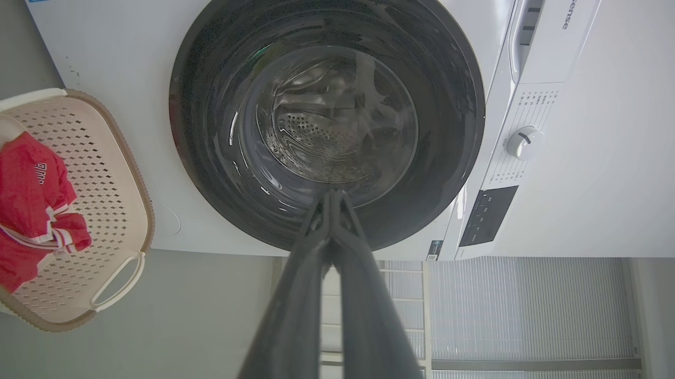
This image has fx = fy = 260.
<question>Estimate how far from the lens the door at pixel [211, 131] is. (Unit: millimeters) Number only.</question>
<answer>429</answer>
<question>Does the camera see pixel [468, 187] from a shorter distance than pixel [550, 220]? Return a boolean.</question>
<answer>true</answer>
<question>Tell me the distance from the camera to pixel [184, 172]. (Unit: millimeters) Number only.</question>
<answer>505</answer>
<question>is pixel [577, 241] behind pixel [578, 160] depth-wise
Return a boolean.</question>
<answer>true</answer>
<question>How far into the scene is pixel [143, 360], counting from the camera in millimeters? Number only.</question>
<answer>642</answer>
